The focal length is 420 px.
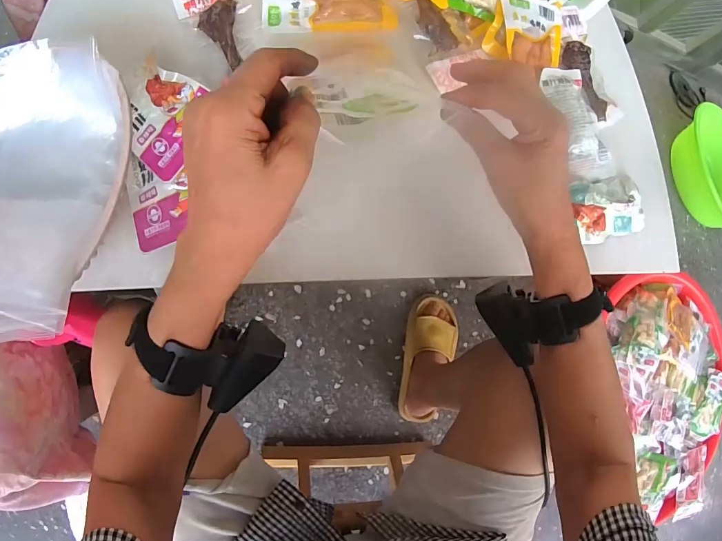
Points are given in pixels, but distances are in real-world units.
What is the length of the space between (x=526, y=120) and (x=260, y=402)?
0.69 meters

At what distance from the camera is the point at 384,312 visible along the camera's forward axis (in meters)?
0.84

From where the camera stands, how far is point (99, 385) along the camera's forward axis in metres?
0.31

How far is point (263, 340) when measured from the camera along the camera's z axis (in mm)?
274

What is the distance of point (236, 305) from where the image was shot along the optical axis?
2.578 feet

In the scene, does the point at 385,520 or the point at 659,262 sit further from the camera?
the point at 659,262

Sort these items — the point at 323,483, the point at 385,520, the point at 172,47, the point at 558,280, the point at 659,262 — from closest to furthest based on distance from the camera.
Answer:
the point at 558,280
the point at 172,47
the point at 385,520
the point at 659,262
the point at 323,483

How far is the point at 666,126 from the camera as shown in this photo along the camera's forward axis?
1.09 meters

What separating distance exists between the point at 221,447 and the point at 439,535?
238mm

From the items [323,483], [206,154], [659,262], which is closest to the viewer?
[206,154]

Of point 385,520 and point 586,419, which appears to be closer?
point 586,419

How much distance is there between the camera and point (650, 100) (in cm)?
108.9

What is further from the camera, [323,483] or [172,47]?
[323,483]

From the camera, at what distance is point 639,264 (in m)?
0.44

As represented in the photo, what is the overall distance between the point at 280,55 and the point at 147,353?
0.612ft

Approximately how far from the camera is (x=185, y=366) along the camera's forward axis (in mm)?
238

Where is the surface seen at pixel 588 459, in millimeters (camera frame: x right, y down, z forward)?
(177, 146, 271)

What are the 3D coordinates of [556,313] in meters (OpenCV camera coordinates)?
(0.141, 0.030, 0.282)

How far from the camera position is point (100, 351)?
1.029ft

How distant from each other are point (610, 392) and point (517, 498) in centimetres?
16.7

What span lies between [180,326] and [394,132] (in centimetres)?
26.6

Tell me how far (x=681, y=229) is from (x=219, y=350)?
1428mm

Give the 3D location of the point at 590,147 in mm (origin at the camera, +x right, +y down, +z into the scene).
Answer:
(258, -144, 415)
